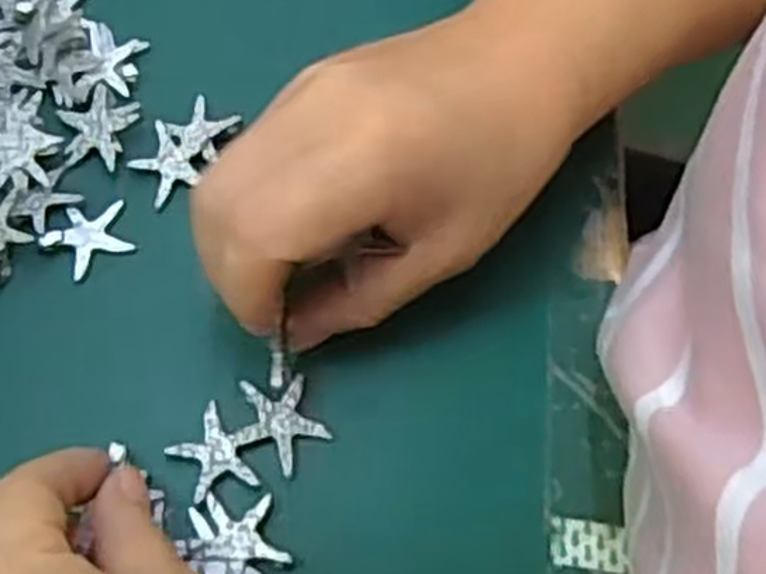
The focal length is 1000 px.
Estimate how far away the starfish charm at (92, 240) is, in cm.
32.9
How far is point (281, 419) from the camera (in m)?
0.29
